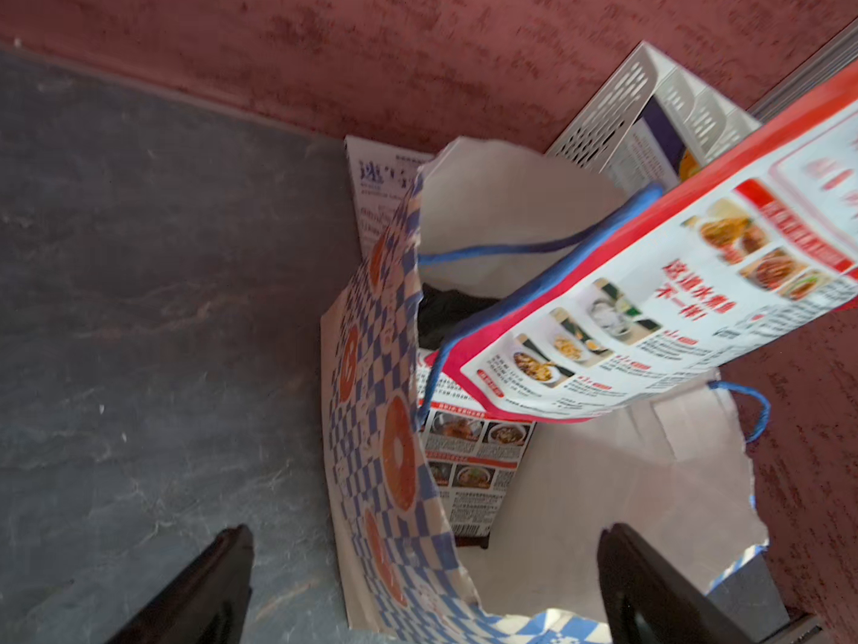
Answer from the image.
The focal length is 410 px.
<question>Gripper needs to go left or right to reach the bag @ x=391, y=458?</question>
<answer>left</answer>
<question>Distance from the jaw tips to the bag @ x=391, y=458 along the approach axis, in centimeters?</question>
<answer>about 7.7 centimeters</answer>
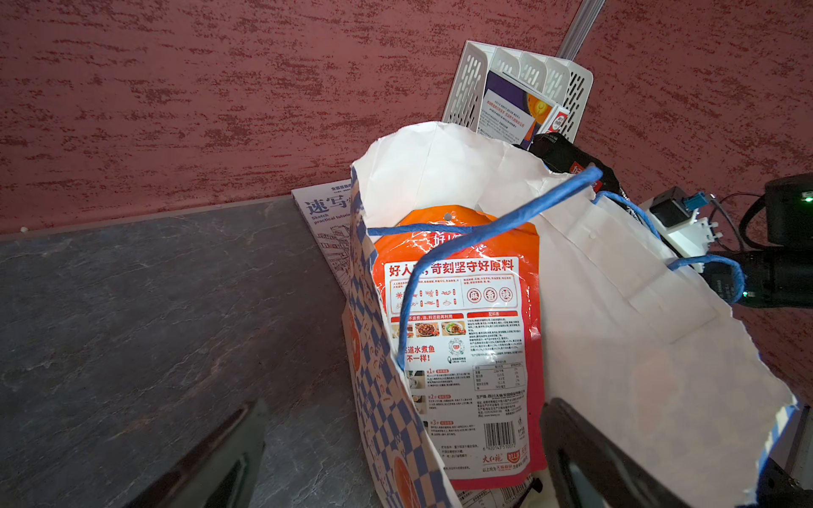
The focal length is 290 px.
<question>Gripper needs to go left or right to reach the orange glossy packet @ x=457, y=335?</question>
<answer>right</answer>
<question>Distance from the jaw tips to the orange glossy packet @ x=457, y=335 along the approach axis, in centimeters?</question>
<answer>about 17.4 centimeters</answer>
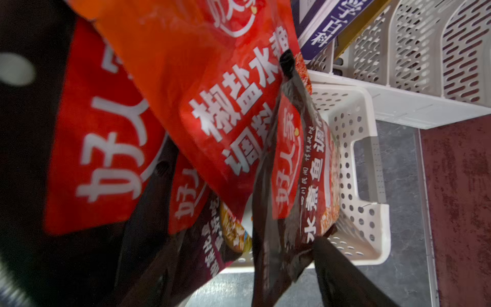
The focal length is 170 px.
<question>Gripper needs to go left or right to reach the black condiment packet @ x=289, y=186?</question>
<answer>right</answer>
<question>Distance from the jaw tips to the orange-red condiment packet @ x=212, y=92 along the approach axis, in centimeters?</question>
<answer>about 5.1 centimeters</answer>
